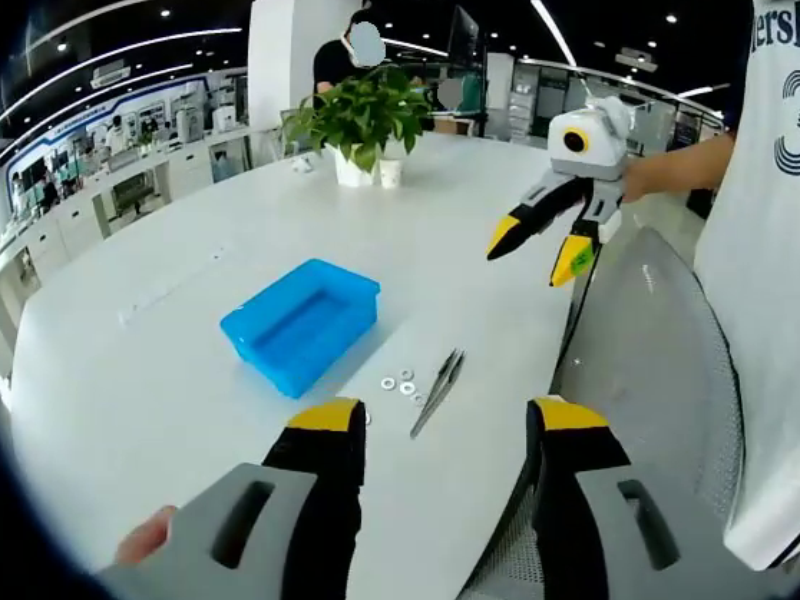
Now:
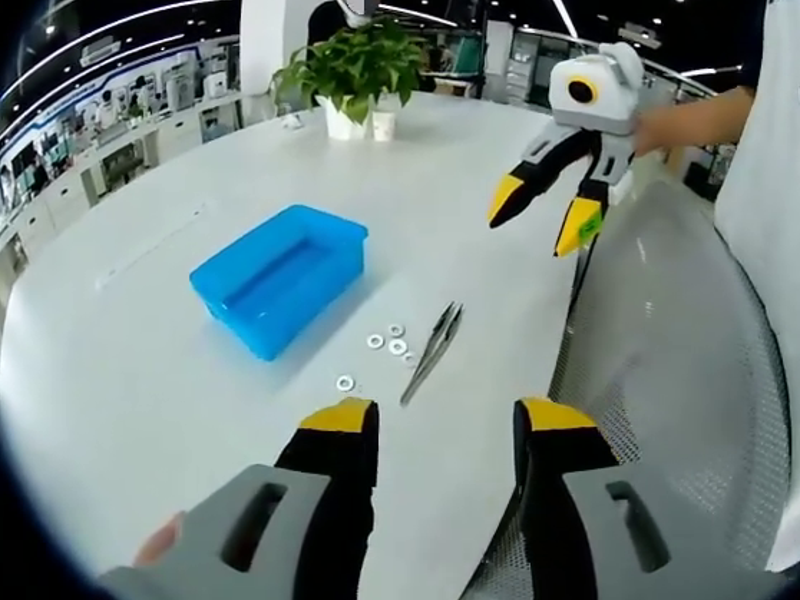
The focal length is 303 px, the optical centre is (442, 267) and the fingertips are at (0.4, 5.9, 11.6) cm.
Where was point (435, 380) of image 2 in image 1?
[440, 416]
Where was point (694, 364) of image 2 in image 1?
[670, 395]
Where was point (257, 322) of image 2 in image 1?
[283, 365]
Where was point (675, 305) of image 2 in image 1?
[656, 342]
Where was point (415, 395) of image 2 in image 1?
[423, 429]
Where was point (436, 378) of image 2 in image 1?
[441, 414]
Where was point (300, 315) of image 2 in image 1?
[322, 360]
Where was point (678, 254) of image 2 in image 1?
[661, 296]
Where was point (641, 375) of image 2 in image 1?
[623, 406]
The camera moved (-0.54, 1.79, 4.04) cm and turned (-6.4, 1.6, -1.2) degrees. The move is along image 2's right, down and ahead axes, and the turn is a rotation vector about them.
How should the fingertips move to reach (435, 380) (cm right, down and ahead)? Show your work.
In image 1: (440, 416)
Lens distortion: small
With the camera's turn undone = (440, 416) rotated by (6.4, -1.6, 1.2) degrees = (429, 376)
Parallax in x = 429 - 435 = -6 px, too small to triangulate
Depth ≈ 23.7 cm
Right of the camera ≈ -0.6 cm
Down from the camera ≈ 9.3 cm
From the fingertips = (right, down, depth) - fingertips = (-0.6, 9.3, 23.7) - (0.4, 5.9, 11.6) = (-1.0, 3.4, 12.1) cm
Between the fingers? no
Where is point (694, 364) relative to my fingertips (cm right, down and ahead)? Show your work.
In image 1: (670, 395)
Lens distortion: too large to triangulate
Depth ≈ 16.1 cm
Right of the camera ≈ 19.1 cm
Down from the camera ≈ 7.4 cm
From the fingertips = (right, down, depth) - fingertips = (19.1, 7.4, 16.1) - (0.4, 5.9, 11.6) = (18.7, 1.5, 4.5) cm
Between the fingers? no
